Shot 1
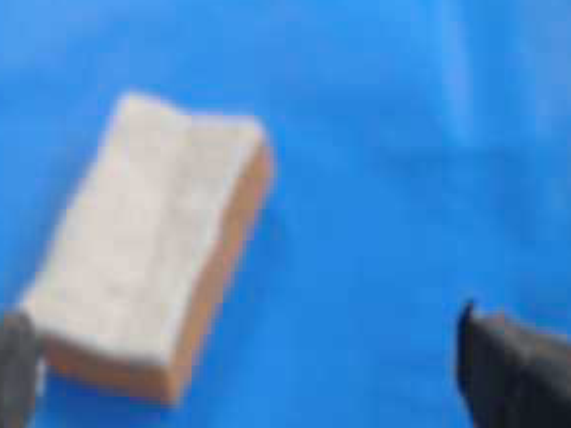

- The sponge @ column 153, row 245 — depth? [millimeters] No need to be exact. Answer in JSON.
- {"result_mm": 416}
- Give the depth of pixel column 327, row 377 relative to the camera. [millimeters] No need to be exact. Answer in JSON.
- {"result_mm": 418}
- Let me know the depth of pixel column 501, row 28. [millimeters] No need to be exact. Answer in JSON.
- {"result_mm": 518}
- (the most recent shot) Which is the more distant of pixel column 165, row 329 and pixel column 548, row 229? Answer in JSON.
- {"result": "pixel column 548, row 229"}
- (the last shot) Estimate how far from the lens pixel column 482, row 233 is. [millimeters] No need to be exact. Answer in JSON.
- {"result_mm": 454}
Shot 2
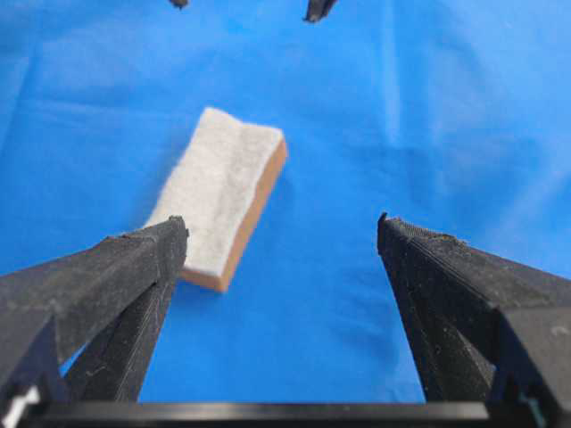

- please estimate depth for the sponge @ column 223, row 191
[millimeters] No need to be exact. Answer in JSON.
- {"result_mm": 334}
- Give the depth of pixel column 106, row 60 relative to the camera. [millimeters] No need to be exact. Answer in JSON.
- {"result_mm": 405}
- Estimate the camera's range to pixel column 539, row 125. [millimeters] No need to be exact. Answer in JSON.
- {"result_mm": 399}
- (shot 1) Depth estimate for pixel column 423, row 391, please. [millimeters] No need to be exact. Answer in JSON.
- {"result_mm": 414}
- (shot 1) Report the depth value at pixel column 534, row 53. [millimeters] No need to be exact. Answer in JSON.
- {"result_mm": 509}
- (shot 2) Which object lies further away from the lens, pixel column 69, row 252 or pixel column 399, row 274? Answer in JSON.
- {"result": "pixel column 69, row 252"}
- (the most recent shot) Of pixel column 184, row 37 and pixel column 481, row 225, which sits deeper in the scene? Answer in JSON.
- {"result": "pixel column 184, row 37"}
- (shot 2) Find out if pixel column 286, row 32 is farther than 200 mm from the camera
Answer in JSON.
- {"result": true}
